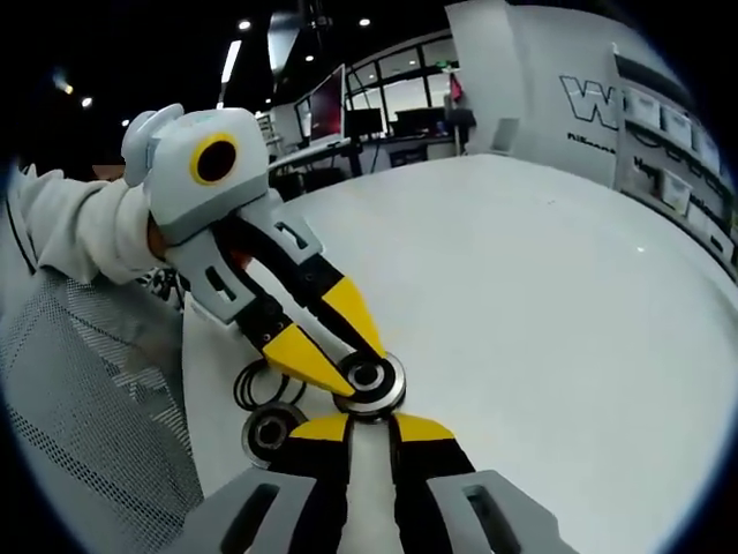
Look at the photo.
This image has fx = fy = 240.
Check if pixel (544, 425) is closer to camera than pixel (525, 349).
yes
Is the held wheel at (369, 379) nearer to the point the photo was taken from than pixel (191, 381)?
yes
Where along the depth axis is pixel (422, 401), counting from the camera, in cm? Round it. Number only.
13
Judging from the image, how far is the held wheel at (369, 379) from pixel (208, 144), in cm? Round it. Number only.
15
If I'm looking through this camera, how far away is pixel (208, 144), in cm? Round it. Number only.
8
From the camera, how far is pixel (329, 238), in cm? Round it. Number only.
31
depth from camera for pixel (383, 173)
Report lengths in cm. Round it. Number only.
57
